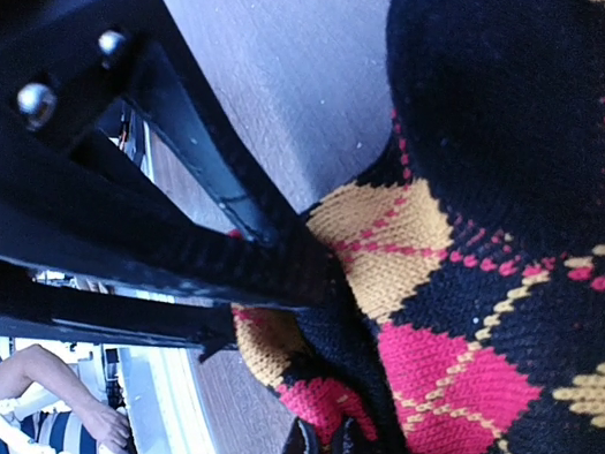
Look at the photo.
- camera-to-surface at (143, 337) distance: 8.1 cm
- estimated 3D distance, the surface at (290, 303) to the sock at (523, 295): 4.2 cm
